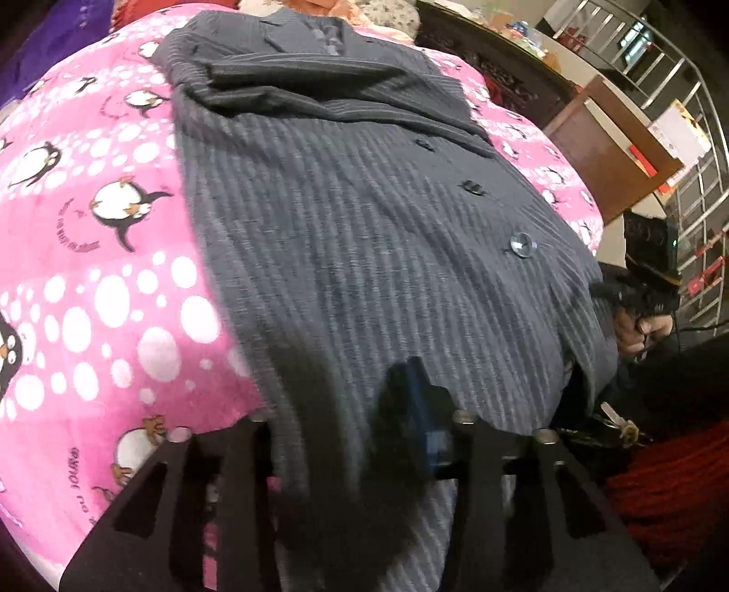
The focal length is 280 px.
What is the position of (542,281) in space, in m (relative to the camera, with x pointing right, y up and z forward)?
(0.144, 0.013, 0.192)

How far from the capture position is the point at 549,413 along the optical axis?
0.493 ft

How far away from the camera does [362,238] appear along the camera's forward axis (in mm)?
142

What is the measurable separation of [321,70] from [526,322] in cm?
24.4

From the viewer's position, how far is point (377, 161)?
0.603ft

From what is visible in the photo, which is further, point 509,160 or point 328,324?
point 509,160

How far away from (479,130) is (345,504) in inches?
17.03

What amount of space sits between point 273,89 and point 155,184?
11.2 centimetres

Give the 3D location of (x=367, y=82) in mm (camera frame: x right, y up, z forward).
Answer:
(6, 209, 213)

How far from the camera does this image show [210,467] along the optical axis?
0.065 meters

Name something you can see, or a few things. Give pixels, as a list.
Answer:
- pink penguin blanket (91, 255)

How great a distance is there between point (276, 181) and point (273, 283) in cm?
6.3

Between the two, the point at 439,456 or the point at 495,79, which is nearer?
the point at 439,456

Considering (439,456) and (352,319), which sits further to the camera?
(352,319)

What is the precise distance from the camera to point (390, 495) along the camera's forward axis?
0.328ft

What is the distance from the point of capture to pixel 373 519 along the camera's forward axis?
93mm

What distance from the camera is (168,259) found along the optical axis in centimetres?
10.9

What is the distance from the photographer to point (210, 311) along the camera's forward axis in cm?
10.9
